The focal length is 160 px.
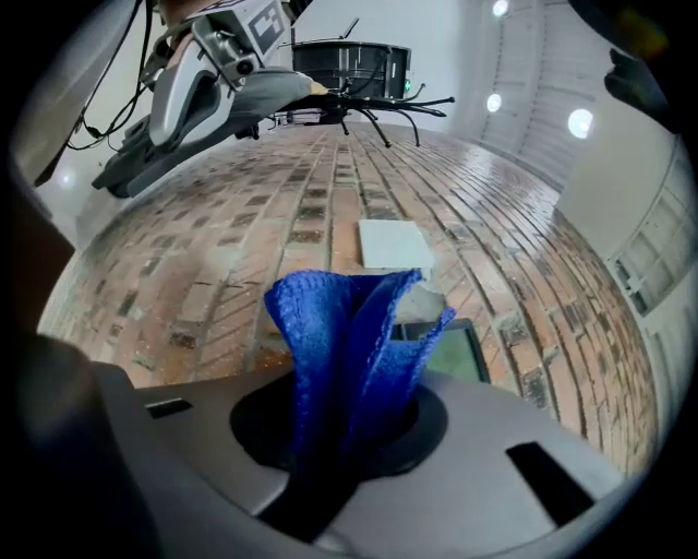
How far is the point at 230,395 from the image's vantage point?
47 millimetres

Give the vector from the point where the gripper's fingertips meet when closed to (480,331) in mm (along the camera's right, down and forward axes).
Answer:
(140, 3, 30)

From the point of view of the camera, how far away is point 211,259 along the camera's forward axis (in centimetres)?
19.5

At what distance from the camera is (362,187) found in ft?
1.097

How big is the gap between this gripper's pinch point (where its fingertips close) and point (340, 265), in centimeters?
10.4

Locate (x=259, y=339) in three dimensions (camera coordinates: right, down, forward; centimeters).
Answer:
(-8.0, 5.6, 13.2)

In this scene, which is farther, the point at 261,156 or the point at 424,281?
the point at 261,156

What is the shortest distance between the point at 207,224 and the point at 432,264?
38.9 centimetres

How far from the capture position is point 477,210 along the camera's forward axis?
11.85 inches

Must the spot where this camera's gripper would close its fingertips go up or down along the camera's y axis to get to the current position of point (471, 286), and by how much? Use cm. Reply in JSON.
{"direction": "up", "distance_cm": 4.0}

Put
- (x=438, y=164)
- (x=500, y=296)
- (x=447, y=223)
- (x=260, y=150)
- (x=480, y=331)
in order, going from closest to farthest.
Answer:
(x=480, y=331) → (x=500, y=296) → (x=447, y=223) → (x=438, y=164) → (x=260, y=150)

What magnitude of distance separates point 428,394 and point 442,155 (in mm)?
1031

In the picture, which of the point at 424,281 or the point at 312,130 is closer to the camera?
the point at 424,281

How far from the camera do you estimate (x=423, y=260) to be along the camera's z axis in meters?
0.183

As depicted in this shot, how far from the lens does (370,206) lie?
278 mm

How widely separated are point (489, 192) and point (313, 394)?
2.102 ft

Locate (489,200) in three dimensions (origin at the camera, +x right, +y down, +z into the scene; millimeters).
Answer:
(388, -210, 349)

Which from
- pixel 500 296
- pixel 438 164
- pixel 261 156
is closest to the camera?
pixel 500 296

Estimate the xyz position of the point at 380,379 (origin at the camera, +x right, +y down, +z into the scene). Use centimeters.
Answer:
(1.4, 4.5, 6.4)

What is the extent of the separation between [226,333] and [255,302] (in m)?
0.042

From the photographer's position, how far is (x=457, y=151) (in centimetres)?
90.1

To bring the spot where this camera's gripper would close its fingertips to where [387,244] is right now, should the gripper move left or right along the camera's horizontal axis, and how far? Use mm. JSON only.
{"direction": "right", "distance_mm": 56}

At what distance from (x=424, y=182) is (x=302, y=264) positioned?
15.32 inches

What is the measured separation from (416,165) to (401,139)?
786 millimetres

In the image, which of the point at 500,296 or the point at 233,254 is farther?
the point at 233,254

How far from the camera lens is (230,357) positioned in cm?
11.8

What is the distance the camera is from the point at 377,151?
1.990ft
